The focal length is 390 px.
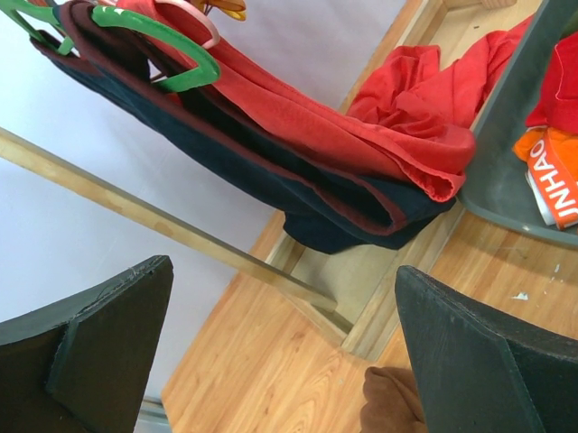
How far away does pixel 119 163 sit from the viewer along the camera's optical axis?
61.9cm

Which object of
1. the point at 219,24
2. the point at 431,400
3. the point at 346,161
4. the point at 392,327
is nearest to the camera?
the point at 431,400

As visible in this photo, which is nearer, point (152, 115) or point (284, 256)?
point (152, 115)

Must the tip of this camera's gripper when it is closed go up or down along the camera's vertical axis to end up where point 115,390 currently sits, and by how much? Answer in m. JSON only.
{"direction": "down", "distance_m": 0.026}

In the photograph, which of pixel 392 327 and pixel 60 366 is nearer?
pixel 60 366

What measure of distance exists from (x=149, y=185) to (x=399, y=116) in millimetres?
414

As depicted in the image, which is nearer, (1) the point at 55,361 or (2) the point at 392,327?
(1) the point at 55,361

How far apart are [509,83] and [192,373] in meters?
0.682

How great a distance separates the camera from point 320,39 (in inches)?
28.78

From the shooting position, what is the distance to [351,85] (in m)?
0.794

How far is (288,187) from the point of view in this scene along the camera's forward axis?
0.355m

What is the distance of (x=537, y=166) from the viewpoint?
39.7cm

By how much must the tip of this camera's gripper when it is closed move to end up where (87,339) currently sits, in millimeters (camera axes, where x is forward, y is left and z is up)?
(-63, 43, -8)

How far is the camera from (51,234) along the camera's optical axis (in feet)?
1.961

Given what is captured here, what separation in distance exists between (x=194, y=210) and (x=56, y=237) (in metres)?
0.223

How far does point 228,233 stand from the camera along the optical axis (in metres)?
0.748

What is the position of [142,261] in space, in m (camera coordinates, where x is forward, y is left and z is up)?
(0.679, 0.258, -0.079)

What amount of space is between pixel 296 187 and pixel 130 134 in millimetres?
386

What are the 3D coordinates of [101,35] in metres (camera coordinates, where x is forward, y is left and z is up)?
(0.230, 0.112, 0.108)

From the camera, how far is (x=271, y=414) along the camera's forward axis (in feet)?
1.789

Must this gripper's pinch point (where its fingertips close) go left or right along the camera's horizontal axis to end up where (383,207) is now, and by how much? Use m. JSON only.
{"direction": "right", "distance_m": 0.081}

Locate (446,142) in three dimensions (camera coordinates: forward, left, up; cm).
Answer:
(45.1, -18.1, 8.5)

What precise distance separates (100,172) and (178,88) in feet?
1.370

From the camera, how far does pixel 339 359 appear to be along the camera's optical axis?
506mm

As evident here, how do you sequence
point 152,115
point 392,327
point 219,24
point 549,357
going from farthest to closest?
point 219,24, point 392,327, point 152,115, point 549,357

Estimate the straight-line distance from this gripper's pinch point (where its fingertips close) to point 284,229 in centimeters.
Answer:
47.2

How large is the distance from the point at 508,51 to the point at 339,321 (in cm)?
41.2
